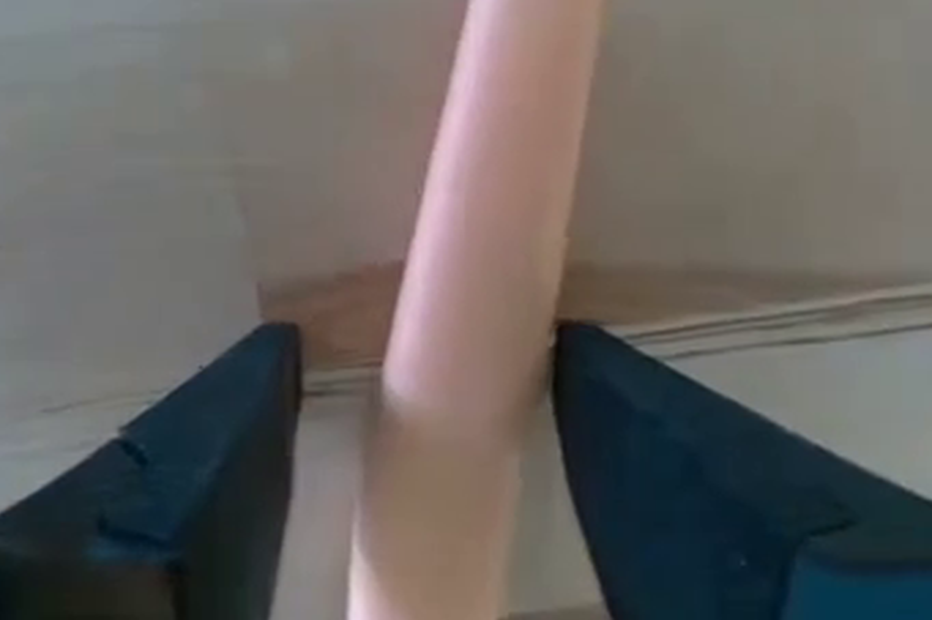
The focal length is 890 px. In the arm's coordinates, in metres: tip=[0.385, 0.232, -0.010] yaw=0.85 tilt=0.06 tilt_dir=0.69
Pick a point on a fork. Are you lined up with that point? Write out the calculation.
Fork: pixel (498, 181)
Going straight down, the gripper lands at: (436, 358)
Error right in the picture ≈ 0.004 m
Error up in the picture ≈ 0.027 m
Picture right, in the arm's axes = (cos(yaw), sin(yaw)) = (cos(0.85), sin(0.85)) = (0.660, 0.751)
Picture up, in the arm's axes = (-sin(yaw), cos(yaw)) = (-0.751, 0.660)
Move = error right × picture right + error up × picture up = 0.004 × (0.660, 0.751) + 0.027 × (-0.751, 0.660) = (-0.018, 0.021) m
Target = tip + move = (0.385, 0.232) + (-0.018, 0.021) = (0.367, 0.253) m
Length of the move = √((-0.018)² + 0.021²) = 0.028 m
Lined up (within 0.02 m)? 0.028 ≥ 0.02, so no
